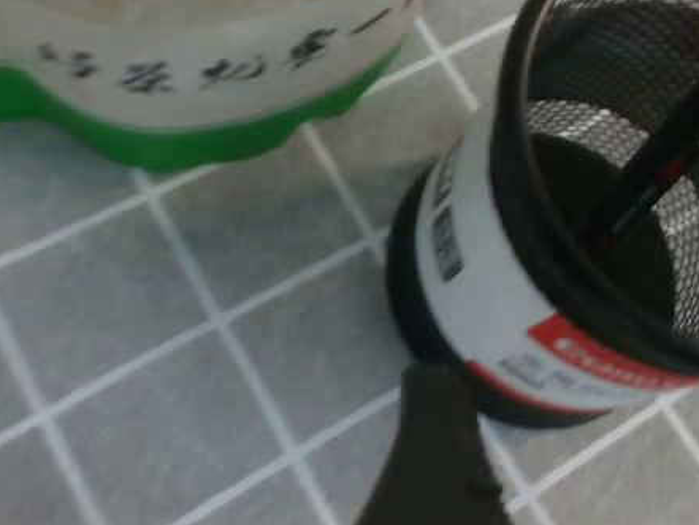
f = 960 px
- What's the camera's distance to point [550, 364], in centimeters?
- 20 centimeters
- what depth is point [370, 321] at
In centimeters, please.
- 25 centimeters
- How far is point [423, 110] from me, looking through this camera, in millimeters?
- 277 millimeters
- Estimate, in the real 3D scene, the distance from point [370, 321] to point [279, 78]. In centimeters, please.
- 7 centimeters
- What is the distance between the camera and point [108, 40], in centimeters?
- 19 centimeters
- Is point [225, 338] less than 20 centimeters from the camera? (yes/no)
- no
